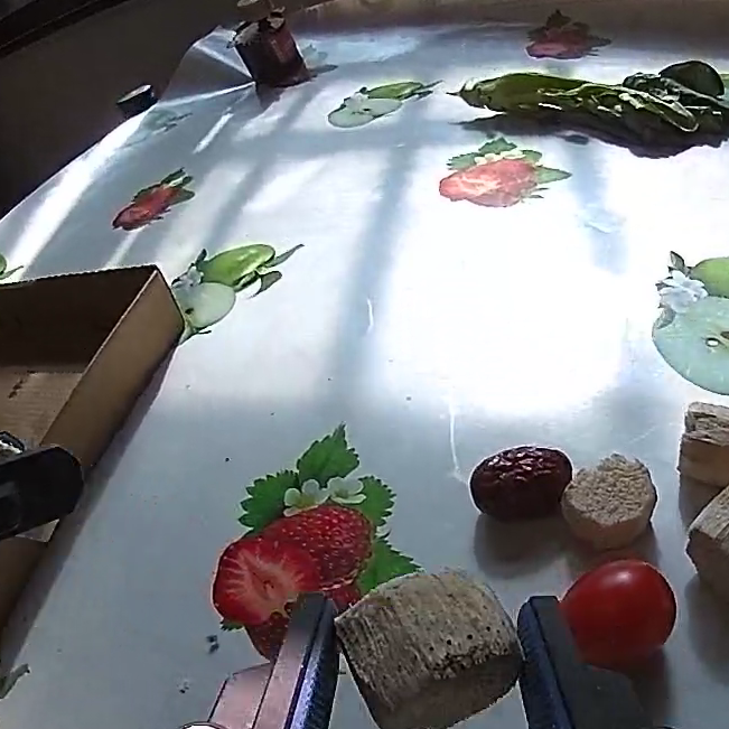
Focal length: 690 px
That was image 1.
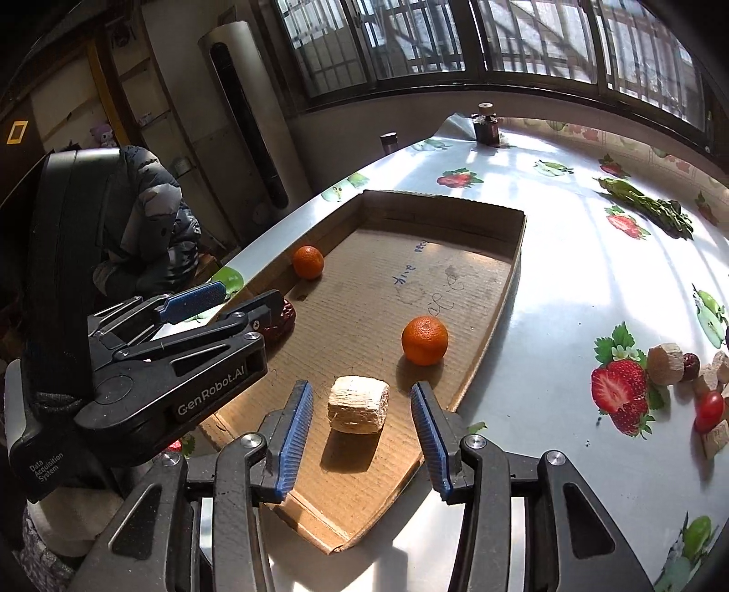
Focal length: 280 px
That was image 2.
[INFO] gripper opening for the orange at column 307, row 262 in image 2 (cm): 3.2
